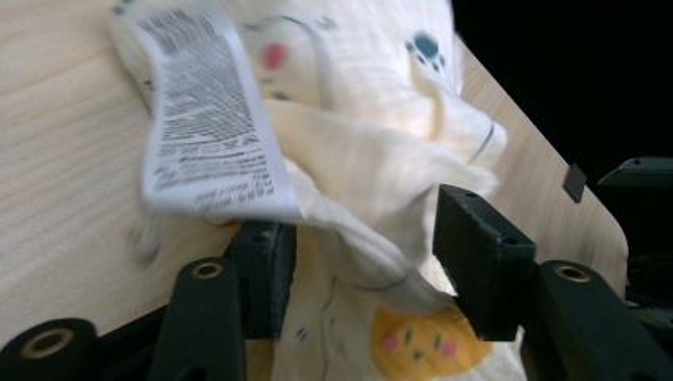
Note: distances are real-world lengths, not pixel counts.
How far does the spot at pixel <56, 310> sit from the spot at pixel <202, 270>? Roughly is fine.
8 cm

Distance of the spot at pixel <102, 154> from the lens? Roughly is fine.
14 cm

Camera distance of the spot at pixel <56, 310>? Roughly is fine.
11 cm

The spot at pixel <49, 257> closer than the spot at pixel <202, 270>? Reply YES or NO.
NO

